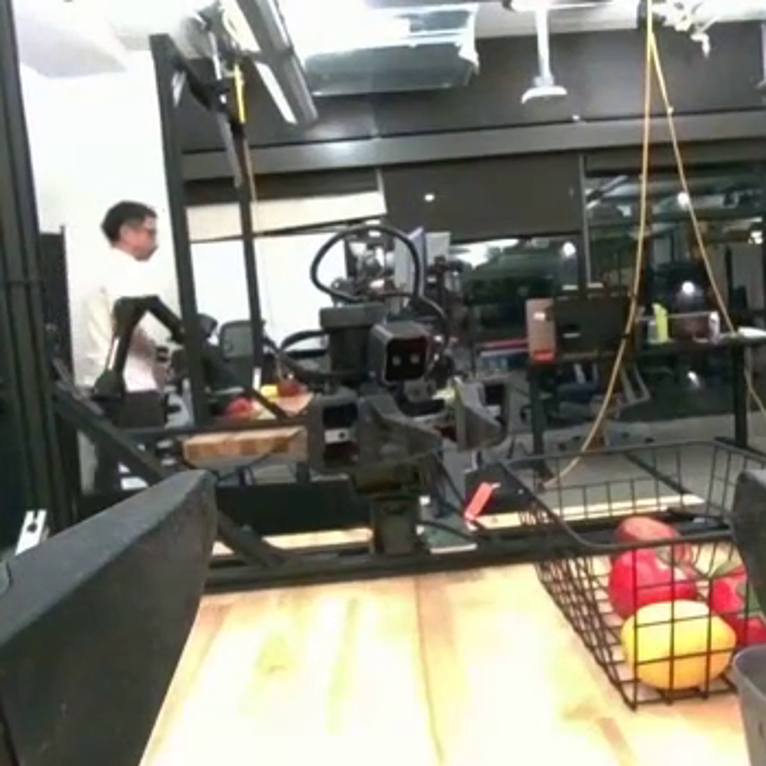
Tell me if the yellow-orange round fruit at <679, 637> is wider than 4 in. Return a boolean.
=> false
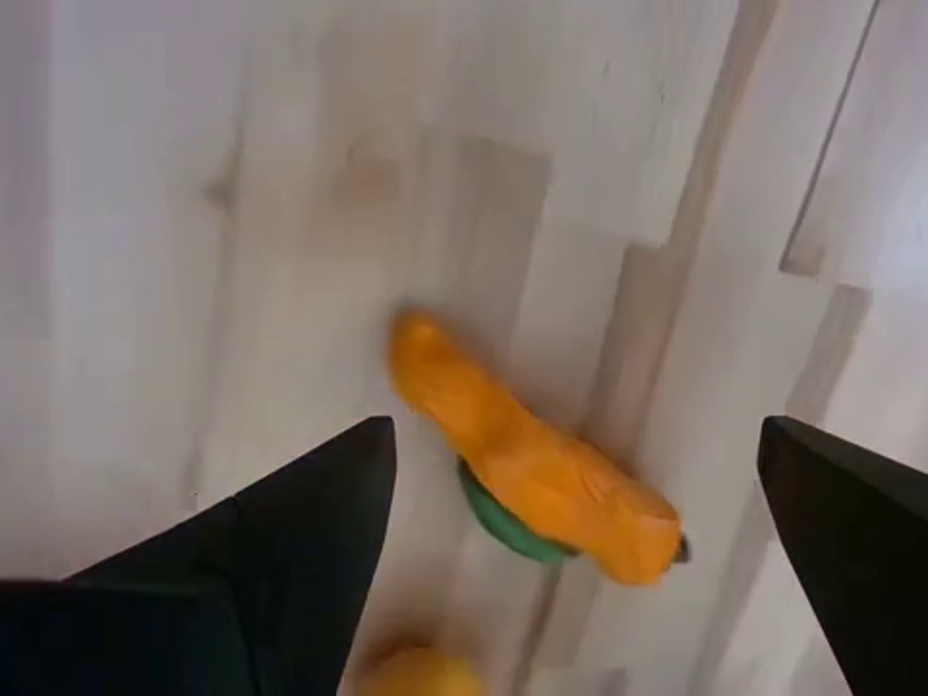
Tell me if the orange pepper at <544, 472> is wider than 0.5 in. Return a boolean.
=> true
